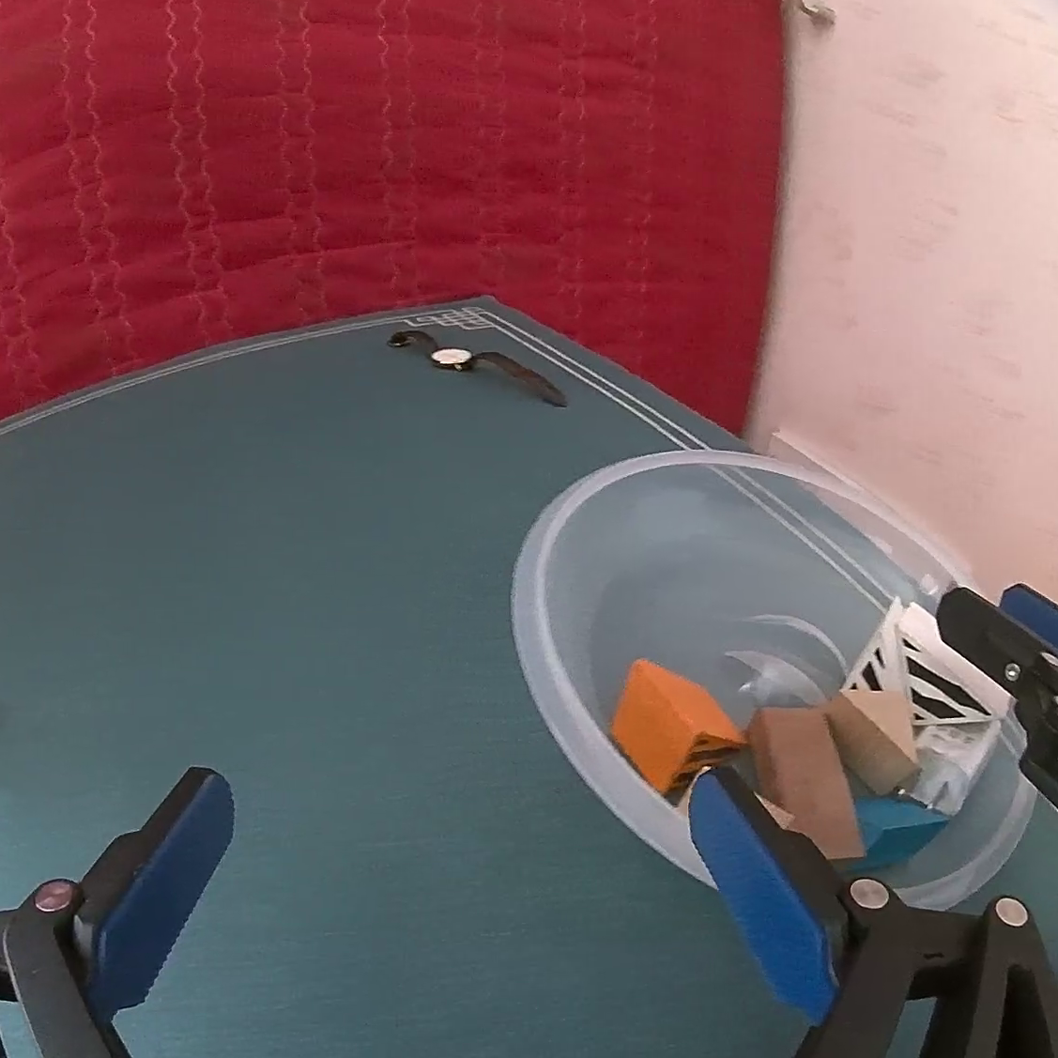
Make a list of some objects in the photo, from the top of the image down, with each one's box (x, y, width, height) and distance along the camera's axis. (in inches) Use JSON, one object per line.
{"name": "wristwatch", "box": [388, 330, 180, 76], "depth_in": 16.4}
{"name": "clear plastic bowl", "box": [513, 451, 522, 458], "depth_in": 9.7}
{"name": "white plastic triangular part", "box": [897, 604, 115, 121], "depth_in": 6.1}
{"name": "orange block", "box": [611, 659, 133, 135], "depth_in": 5.9}
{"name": "brown wooden block", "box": [825, 689, 94, 105], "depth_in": 6.0}
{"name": "brown wooden block", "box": [748, 708, 117, 153], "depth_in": 6.1}
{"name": "blue block", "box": [854, 797, 95, 74], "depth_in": 5.0}

